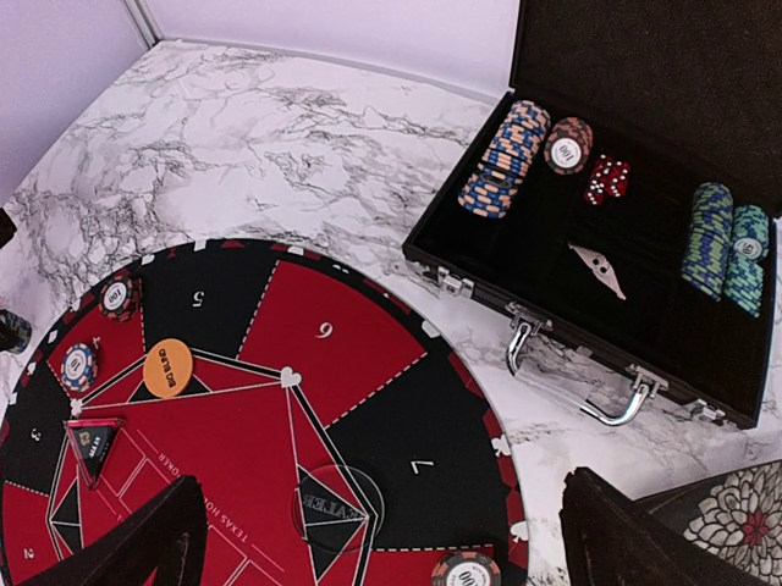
From the hand camera's perspective, the black case seen at <675, 82> is offset from the gripper centerline by 0.127 meters up.
Moving straight along its axis, the tool tip reaches the level of the black case seen at <675, 82> after 0.241 meters.
Counting only the direction the gripper points, the orange button seen at <169, 360> is ahead of the jaw tips by 0.190 meters.
To bring the tool in line with the orange button seen at <169, 360>, nudge it left.
The left-right offset of the black case seen at <675, 82> with respect to the end effector is 0.239 meters to the right.
